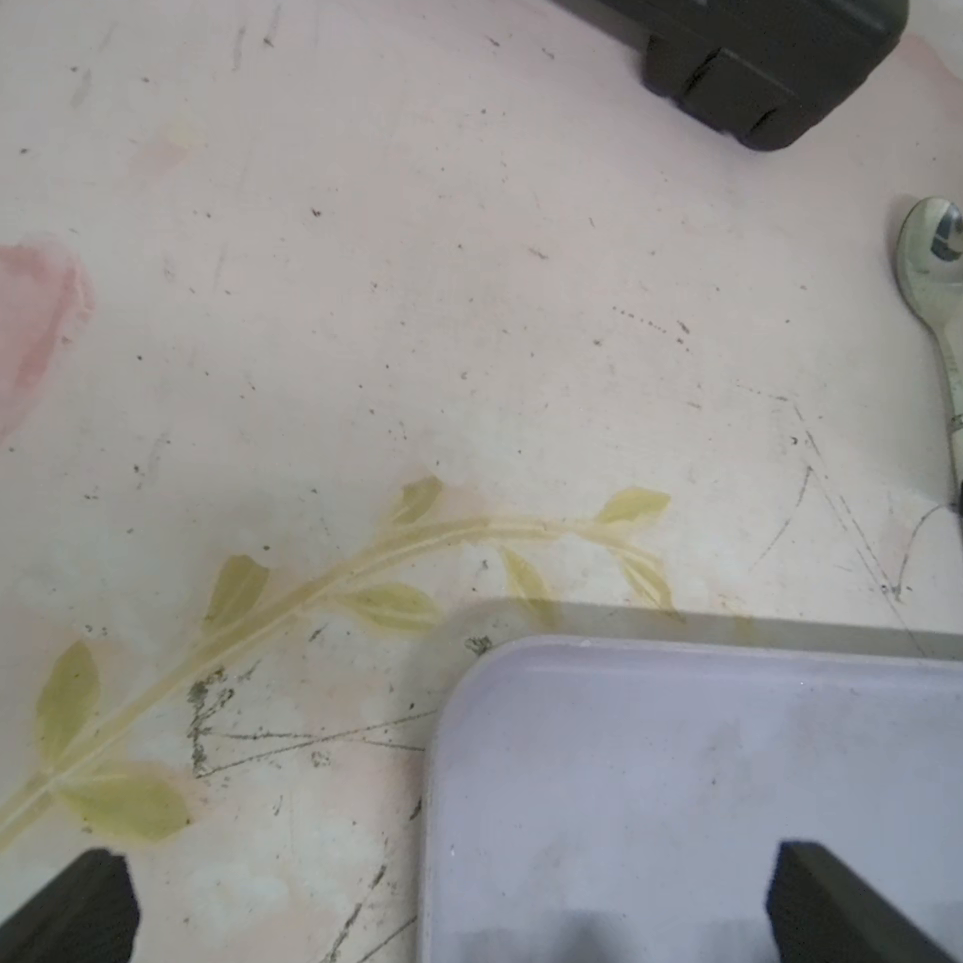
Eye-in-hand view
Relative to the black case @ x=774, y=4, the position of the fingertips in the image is lower.
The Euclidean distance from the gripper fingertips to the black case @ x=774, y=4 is 0.267 m.
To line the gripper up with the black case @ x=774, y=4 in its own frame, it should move 0.107 m to the right and 0.127 m up.
